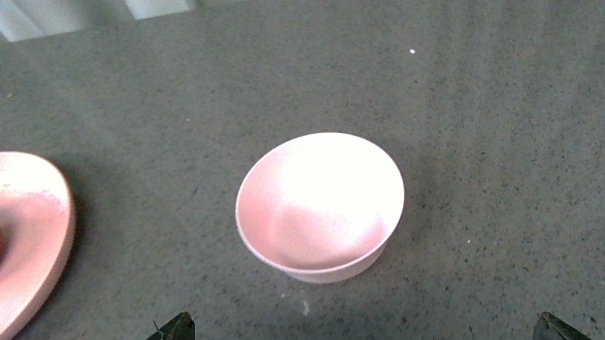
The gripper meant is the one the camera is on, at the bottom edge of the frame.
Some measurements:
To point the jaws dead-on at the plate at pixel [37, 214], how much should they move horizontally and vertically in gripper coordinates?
0.277m to the left, 0.103m down.
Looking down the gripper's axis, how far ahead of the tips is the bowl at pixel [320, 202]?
0.231m.
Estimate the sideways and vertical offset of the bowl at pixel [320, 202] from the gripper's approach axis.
0.017m to the left, 0.079m down.
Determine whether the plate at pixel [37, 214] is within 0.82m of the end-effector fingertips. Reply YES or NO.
YES.
